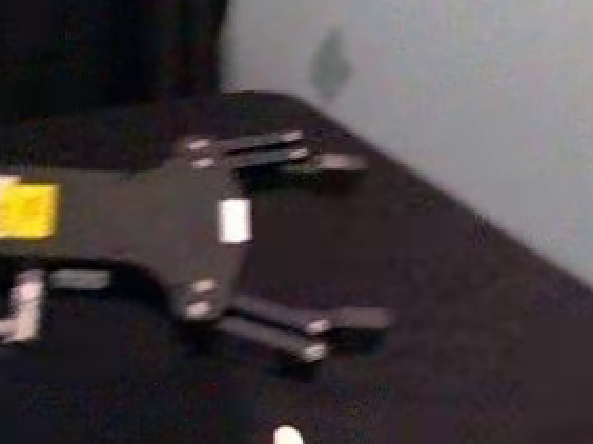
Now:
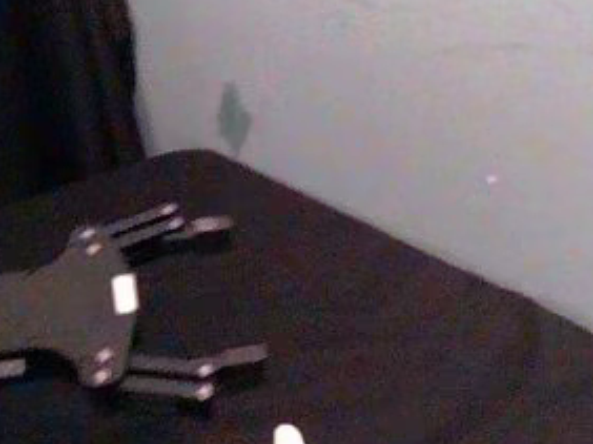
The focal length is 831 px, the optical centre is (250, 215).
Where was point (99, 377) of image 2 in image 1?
[195, 310]
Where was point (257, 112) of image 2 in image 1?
[361, 63]
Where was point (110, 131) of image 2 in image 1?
[191, 57]
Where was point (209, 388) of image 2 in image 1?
[320, 347]
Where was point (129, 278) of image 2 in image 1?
[241, 205]
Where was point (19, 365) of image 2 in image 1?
[102, 278]
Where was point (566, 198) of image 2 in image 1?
out of view
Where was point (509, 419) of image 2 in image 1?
out of view
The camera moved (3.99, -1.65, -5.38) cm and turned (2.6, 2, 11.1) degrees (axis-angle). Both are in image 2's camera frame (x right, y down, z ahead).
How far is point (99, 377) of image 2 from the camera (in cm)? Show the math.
In image 1: (195, 310)
Lens distortion: small
Without the rotation = (195, 310) rotated by (-2.6, -2, -11.1) degrees = (189, 360)
Shift in x = 189 - 99 = 90 px
Pixels from centre = 189 - 250 = -61 px
Depth = (focal length * move right - pixels from centre * move ahead) / shift = (831 * 3.99 - (-61) * (-5.38)) / 90 = (3315.69 - 328.18) / 90 = 2987.51 / 90 = 33.2 cm
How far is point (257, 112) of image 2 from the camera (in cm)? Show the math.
In image 1: (361, 63)
Lens distortion: small
Without the rotation = (361, 63) rotated by (-2.6, -2, -11.1) degrees = (304, 86)
Shift in x = 304 - 257 = 47 px
Pixels from centre = 304 - 250 = 54 px
Depth = (focal length * move right - pixels from centre * move ahead) / shift = (831 * 3.99 - 54 * (-5.38)) / 47 = (3315.69 - (-290.52)) / 47 = 3606.21 / 47 = 76.7 cm
